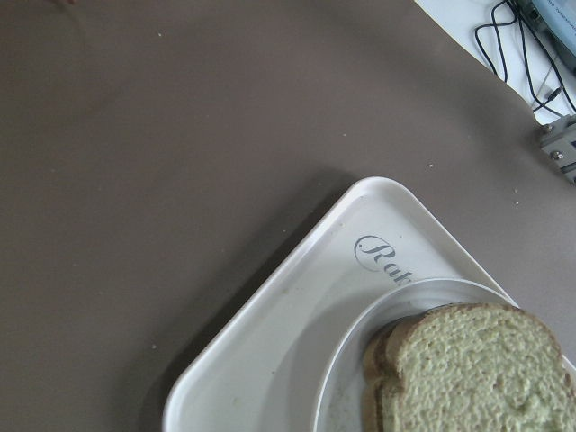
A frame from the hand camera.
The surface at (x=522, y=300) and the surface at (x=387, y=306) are 6 inches apart.
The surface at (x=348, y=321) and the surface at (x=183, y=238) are 5 inches apart.
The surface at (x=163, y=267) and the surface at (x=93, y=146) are 3 inches apart.
